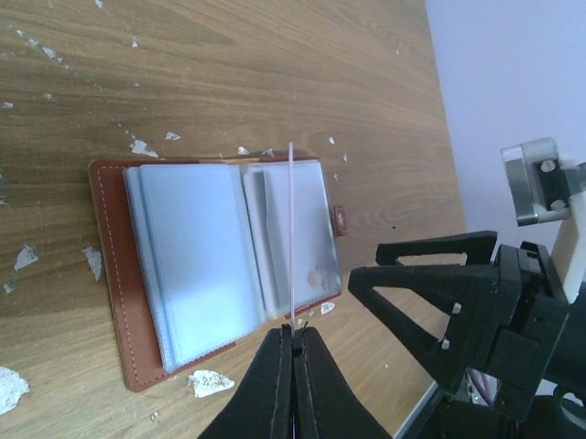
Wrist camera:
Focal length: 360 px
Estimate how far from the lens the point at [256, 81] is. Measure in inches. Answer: roughly 9.7 in
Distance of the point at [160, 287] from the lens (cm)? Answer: roughly 16.4 cm
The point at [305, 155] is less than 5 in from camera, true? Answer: no
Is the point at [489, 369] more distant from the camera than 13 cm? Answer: yes
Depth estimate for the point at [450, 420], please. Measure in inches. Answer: roughly 14.3 in
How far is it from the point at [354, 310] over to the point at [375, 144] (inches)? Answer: roughly 6.7 in
